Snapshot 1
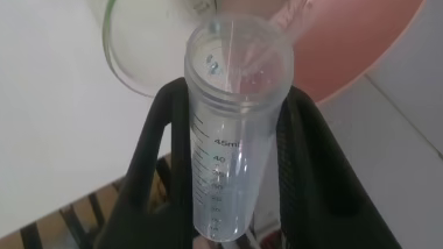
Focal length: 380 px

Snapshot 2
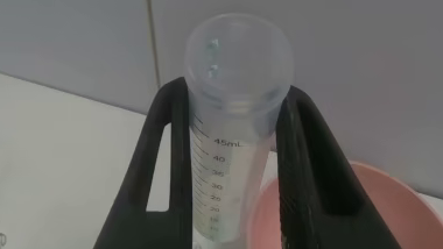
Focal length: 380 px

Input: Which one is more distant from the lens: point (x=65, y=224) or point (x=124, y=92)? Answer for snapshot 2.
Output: point (x=124, y=92)
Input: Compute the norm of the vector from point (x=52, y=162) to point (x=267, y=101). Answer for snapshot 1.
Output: approximately 274 mm
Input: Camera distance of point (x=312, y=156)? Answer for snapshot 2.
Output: approximately 99 mm
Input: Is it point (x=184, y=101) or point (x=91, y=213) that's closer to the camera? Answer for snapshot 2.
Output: point (x=184, y=101)
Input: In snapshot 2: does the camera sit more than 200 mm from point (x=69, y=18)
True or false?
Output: true
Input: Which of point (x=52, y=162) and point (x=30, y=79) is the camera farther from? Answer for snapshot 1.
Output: point (x=52, y=162)
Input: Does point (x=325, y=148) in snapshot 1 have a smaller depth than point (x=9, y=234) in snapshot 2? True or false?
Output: true
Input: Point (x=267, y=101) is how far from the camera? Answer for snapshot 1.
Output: approximately 110 mm
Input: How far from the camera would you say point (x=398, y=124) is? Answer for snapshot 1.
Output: approximately 444 mm
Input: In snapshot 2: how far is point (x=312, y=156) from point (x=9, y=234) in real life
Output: approximately 346 mm
